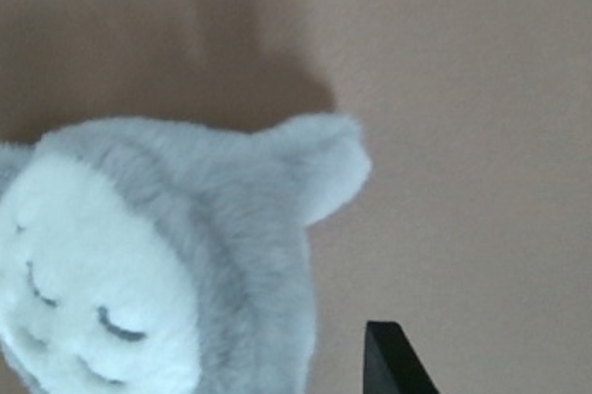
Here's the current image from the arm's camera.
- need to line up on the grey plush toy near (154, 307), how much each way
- 0.1 cm left and 2.3 cm up, then it's aligned.
